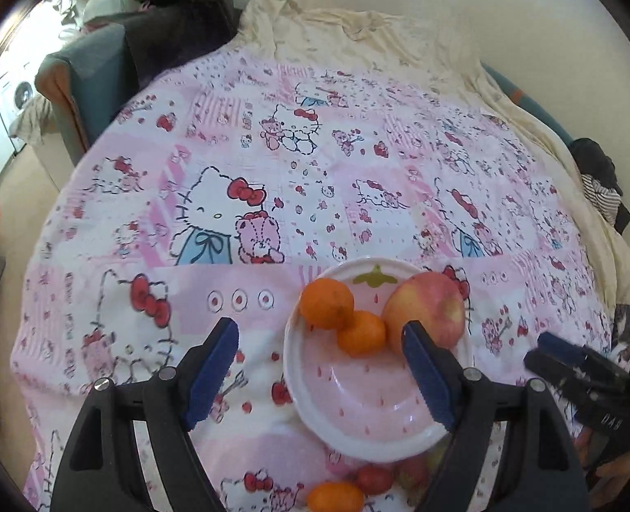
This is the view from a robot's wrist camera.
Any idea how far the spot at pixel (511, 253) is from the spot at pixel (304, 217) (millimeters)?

Approx. 325 mm.

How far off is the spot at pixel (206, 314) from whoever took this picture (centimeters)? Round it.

Approx. 20 cm.

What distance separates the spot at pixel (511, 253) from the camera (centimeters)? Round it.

Approx. 31 cm.

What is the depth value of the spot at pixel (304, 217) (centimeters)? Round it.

Approx. 27 cm.

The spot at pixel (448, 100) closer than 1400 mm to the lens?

Yes.

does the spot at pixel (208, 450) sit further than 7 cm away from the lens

Yes.

